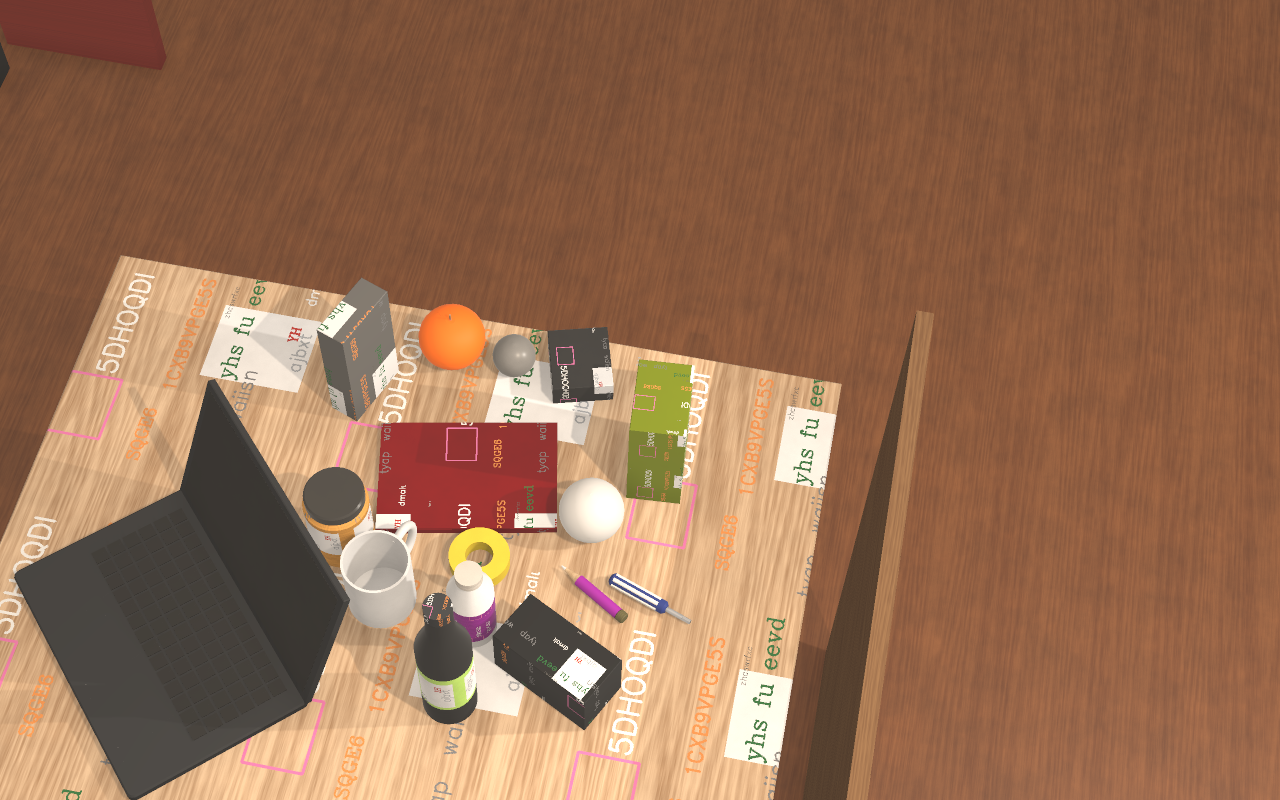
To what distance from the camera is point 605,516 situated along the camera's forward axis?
84.64 inches

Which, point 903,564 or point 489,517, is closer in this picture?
point 489,517

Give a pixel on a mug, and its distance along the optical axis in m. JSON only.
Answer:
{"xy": [380, 576], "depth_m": 2.168}

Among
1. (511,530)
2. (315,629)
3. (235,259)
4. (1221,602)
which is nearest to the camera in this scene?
(315,629)

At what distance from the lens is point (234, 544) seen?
6.973 ft

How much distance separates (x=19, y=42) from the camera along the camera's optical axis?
11.743 feet

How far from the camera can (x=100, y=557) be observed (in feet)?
7.090

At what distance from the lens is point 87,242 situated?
132.29 inches

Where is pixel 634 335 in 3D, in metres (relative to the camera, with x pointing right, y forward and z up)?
(-0.009, 3.290, 0.110)

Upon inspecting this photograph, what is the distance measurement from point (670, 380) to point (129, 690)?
678 millimetres

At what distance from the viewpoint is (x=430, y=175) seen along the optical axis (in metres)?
3.460

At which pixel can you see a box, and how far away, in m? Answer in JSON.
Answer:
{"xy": [580, 365], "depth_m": 2.291}

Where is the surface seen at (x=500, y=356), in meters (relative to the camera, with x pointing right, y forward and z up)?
(-0.166, 2.283, 0.052)

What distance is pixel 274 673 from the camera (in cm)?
209.3

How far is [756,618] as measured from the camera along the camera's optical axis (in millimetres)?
2159

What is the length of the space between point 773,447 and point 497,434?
32.7 centimetres

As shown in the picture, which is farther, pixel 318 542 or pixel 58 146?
pixel 58 146

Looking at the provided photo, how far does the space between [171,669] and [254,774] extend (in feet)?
0.500

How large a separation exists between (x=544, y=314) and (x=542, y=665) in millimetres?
1339
